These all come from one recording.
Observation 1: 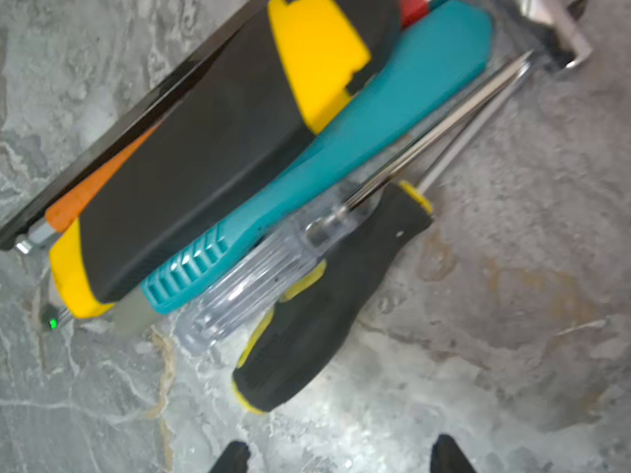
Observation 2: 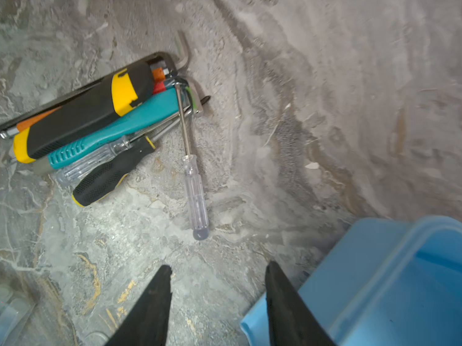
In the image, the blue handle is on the left.
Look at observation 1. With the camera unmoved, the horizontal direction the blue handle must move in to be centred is left.
